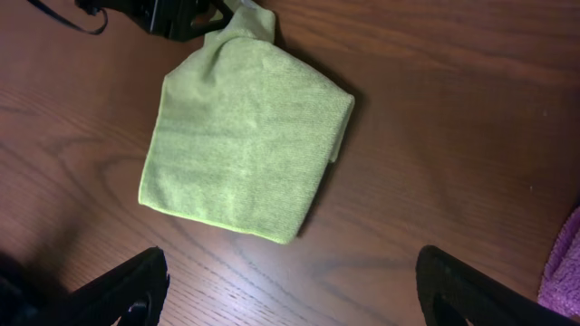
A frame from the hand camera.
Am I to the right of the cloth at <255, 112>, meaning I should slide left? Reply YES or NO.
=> YES
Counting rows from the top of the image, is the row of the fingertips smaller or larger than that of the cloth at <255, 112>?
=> larger
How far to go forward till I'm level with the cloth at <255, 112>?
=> 0.230 m
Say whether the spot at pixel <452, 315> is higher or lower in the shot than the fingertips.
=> lower
